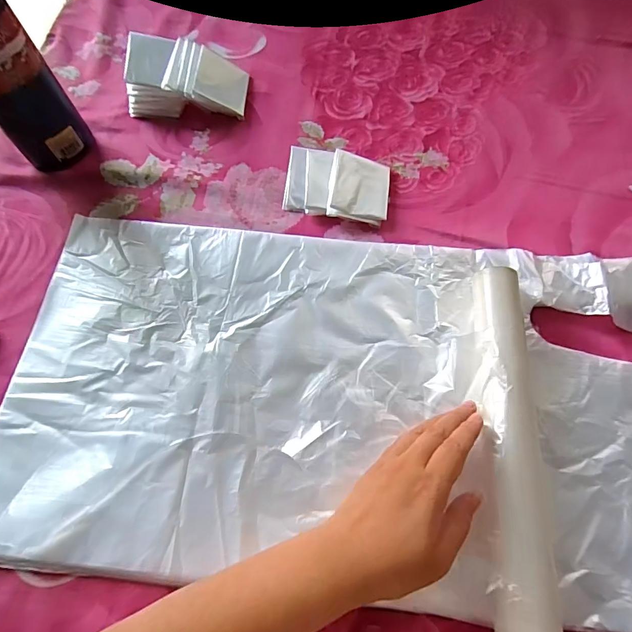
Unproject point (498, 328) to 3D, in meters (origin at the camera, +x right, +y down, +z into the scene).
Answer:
(0.152, 0.010, 0.327)

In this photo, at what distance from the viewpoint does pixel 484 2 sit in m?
0.559

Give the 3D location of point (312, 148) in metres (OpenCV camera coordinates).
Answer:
(-0.003, -0.192, 0.454)

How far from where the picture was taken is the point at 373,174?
0.429m

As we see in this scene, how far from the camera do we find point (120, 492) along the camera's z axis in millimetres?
307

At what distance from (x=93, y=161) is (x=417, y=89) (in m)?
0.406

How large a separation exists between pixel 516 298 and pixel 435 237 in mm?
107

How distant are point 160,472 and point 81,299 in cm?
18.0

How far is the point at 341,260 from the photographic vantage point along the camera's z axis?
393 mm

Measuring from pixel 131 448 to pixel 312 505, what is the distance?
151 millimetres

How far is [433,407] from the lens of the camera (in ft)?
1.089

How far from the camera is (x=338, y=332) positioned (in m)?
0.363

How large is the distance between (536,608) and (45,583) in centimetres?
33.8

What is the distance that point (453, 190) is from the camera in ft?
1.431

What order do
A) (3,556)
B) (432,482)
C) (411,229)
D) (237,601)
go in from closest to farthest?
(237,601), (432,482), (3,556), (411,229)

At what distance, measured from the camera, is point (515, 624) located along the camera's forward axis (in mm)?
244

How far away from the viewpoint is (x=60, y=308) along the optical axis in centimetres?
36.8

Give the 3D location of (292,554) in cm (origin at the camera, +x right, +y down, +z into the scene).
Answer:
(-1.5, 14.6, 24.2)

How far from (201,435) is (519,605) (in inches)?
9.85

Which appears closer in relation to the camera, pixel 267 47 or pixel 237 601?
pixel 237 601

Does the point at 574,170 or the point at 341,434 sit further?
the point at 574,170

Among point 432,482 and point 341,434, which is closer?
point 432,482

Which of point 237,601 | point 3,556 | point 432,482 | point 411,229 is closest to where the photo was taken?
point 237,601
